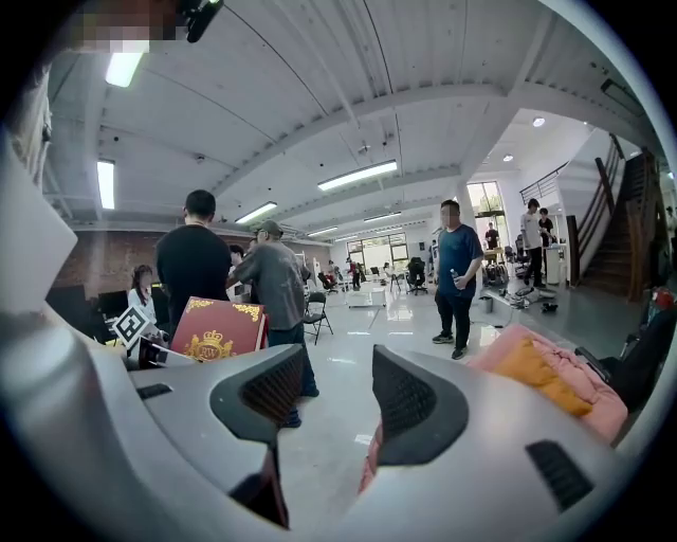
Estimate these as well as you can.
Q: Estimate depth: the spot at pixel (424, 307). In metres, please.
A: 3.37 m.
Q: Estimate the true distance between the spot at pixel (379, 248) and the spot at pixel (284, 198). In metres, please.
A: 3.19 m.
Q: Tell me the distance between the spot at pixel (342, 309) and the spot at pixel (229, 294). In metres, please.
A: 3.28 m.
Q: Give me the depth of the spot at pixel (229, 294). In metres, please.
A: 1.33 m.
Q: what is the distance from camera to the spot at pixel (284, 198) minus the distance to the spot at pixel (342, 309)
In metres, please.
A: -0.90 m.
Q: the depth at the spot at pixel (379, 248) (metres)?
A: 5.02 m.
